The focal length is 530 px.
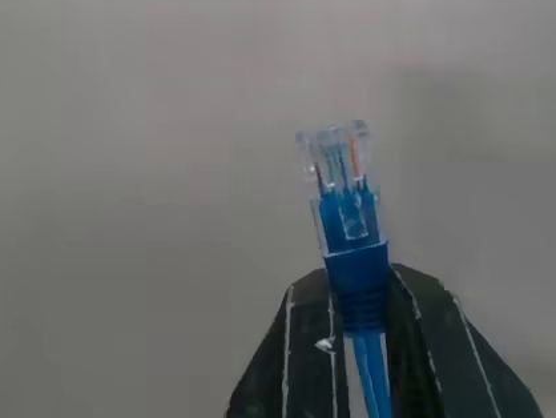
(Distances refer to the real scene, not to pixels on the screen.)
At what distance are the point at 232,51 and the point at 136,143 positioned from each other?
3.2 cm

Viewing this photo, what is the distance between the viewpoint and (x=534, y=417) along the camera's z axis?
0.061 meters

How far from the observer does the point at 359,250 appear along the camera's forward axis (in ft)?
0.295

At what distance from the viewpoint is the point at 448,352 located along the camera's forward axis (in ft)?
0.218

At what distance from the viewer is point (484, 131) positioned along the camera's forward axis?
4.88 inches

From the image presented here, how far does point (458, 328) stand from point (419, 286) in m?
0.013

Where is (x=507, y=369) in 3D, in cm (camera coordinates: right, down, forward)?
(3.0, 2.1, 6.6)

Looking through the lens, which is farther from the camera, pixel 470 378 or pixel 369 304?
pixel 369 304

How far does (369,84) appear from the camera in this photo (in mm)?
126

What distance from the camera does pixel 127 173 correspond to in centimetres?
12.5

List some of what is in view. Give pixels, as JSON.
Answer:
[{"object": "blue cable", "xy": [350, 220]}]

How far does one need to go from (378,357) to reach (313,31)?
7.9 cm

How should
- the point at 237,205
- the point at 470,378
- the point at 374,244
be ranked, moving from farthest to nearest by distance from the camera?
the point at 237,205 → the point at 374,244 → the point at 470,378

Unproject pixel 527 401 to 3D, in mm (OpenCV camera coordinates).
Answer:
(31, 24, 62)

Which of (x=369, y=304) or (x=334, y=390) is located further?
(x=369, y=304)

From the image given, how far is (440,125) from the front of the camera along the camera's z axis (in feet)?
0.406

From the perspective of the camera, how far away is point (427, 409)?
0.064 metres

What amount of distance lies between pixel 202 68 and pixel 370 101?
41mm
